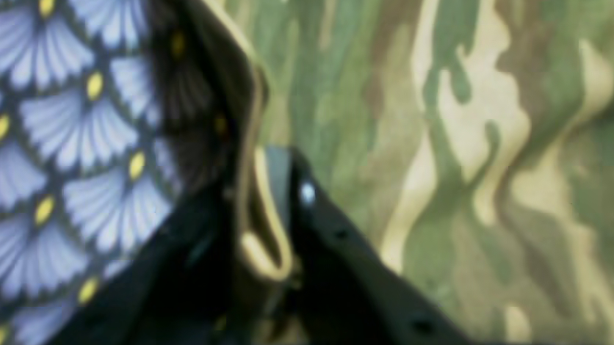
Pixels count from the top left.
Range to the surface at (6, 190)?
Answer: Somewhere near 4.1 inches.
Is the surface at (60, 208) less than 7 inches away from where the picture was taken? Answer yes or no.
Answer: yes
Can you tell if the surface at (203, 96) is closer to the camera than the surface at (573, 81)? Answer yes or no.
Answer: yes
Tell me how far it is between the surface at (203, 96) and the surface at (60, 208).
Answer: They're about 2.1 inches apart.
I'd like to know the distance between the surface at (466, 86) and the surface at (573, 81).
Answer: Around 1.6 inches, point to point.
Quick one: depth of the surface at (466, 86)?
Answer: Close to 5.6 inches.
